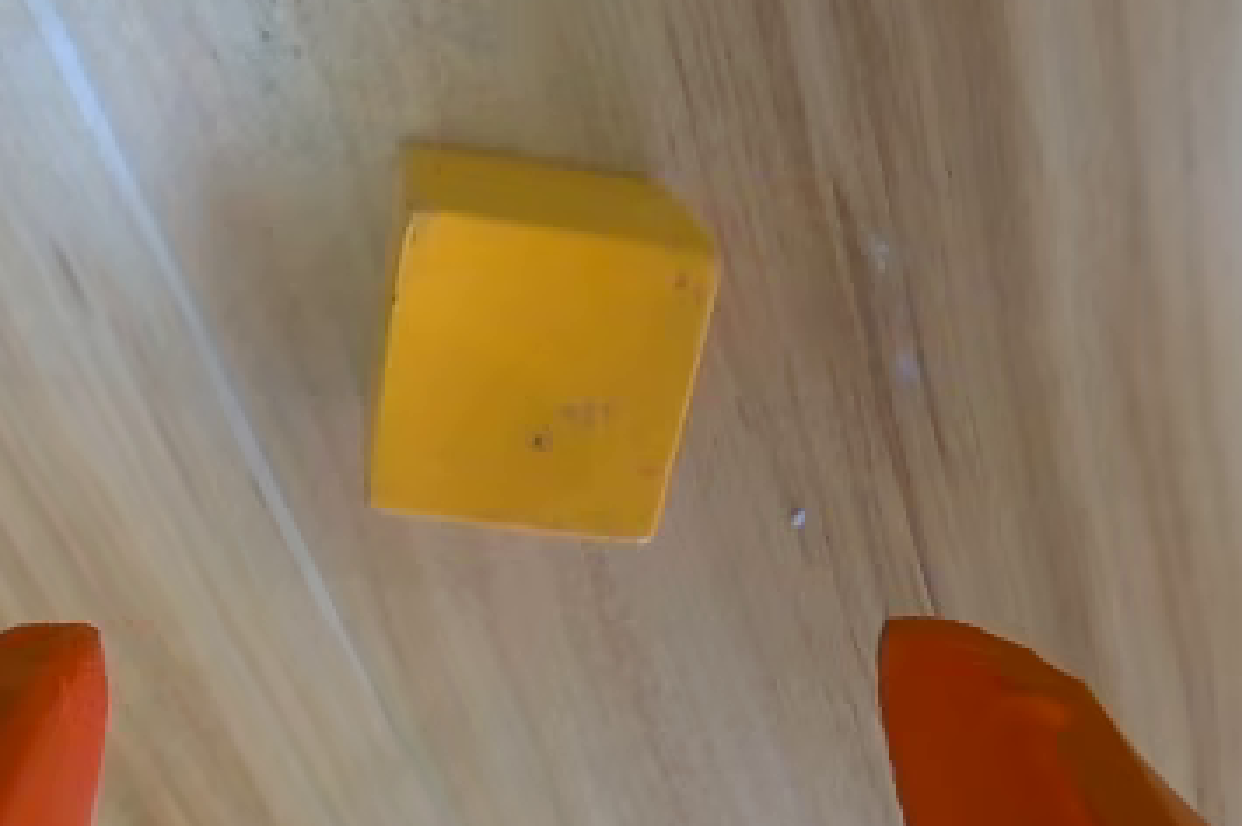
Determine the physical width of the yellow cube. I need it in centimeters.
3.9

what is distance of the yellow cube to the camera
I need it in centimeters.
16.7

